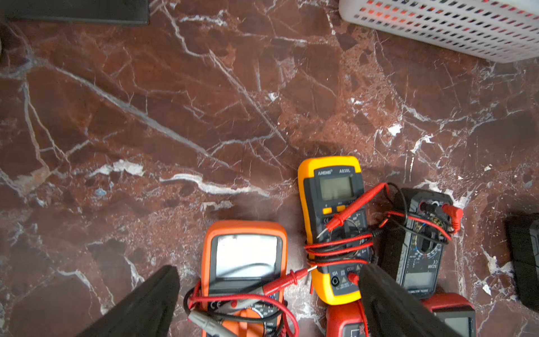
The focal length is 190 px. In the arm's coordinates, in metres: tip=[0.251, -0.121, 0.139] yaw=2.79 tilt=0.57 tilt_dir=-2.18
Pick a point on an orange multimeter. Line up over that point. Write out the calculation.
Orange multimeter: pixel (246, 247)
Where the gripper would land: (253, 232)
Error right in the image ≈ -0.007 m
Error up in the image ≈ -0.013 m
Image right, in the arm's axes = (cos(yaw), sin(yaw)) = (cos(2.79), sin(2.79)) = (-0.939, 0.344)
Image up, in the arm's axes = (-sin(yaw), cos(yaw)) = (-0.344, -0.939)
Move = error right × image right + error up × image up = -0.007 × (-0.939, 0.344) + (-0.013) × (-0.344, -0.939) = (0.011, 0.010) m
Target = tip + move = (0.251, -0.121) + (0.011, 0.010) = (0.262, -0.111) m
Distance to move = √(0.011² + 0.010²) = 0.015 m
Lined up to begin with (within 0.02 m)? 0.015 < 0.02, so yes
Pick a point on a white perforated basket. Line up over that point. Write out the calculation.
White perforated basket: pixel (489, 29)
Where the gripper would land: (253, 232)
Error right in the image ≈ 0.272 m
Error up in the image ≈ 0.207 m
Image right, in the arm's axes = (cos(yaw), sin(yaw)) = (cos(2.79), sin(2.79)) = (-0.939, 0.344)
Image up, in the arm's axes = (-sin(yaw), cos(yaw)) = (-0.344, -0.939)
Move = error right × image right + error up × image up = 0.272 × (-0.939, 0.344) + 0.207 × (-0.344, -0.939) = (-0.327, -0.101) m
Target = tip + move = (0.251, -0.121) + (-0.327, -0.101) = (-0.076, -0.222) m
Distance to move = √((-0.327)² + (-0.101)²) = 0.342 m
Lined up to begin with (within 0.02 m)? 0.342 ≥ 0.02, so no
